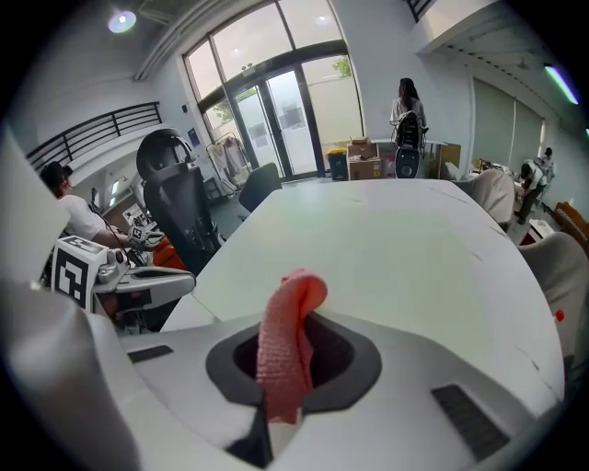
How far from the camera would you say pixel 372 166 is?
1.769 m

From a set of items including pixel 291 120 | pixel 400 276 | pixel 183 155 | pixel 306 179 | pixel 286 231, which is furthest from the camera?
pixel 306 179

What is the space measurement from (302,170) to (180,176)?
9.839 feet

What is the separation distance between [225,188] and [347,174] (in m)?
3.083

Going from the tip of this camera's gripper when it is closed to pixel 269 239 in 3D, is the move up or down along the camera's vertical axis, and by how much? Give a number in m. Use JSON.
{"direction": "up", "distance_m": 0.054}

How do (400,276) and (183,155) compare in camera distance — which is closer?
(400,276)

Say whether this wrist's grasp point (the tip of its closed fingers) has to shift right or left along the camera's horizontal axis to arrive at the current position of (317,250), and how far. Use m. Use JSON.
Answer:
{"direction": "right", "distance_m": 0.044}

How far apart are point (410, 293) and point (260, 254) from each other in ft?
0.865

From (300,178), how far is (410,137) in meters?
2.380

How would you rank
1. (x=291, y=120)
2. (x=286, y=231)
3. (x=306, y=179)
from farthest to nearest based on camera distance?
1. (x=306, y=179)
2. (x=291, y=120)
3. (x=286, y=231)

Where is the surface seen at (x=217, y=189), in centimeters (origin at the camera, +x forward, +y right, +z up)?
(344.0, -222.6, 142.5)

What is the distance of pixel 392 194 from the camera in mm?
339

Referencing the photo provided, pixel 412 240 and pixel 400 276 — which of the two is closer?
pixel 400 276

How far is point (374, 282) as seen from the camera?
175mm

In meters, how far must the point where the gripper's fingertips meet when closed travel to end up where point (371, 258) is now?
0.161

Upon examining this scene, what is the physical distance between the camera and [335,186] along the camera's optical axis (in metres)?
0.463

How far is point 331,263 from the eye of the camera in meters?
0.220

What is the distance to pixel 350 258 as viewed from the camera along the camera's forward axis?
8.62 inches

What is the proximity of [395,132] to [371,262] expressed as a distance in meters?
2.037

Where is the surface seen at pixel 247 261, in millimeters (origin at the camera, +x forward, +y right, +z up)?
(270, -102, -44)

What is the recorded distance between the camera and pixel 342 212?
328 millimetres

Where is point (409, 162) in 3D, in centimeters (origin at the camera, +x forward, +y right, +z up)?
(136.1, 142.5, 99.7)

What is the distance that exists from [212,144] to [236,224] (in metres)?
2.296

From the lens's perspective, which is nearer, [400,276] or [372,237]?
[400,276]

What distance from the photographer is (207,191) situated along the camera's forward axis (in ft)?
11.146

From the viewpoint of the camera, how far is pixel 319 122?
228.0 centimetres

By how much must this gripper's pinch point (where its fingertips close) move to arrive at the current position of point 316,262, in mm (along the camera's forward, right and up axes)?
(123, 38, 15)
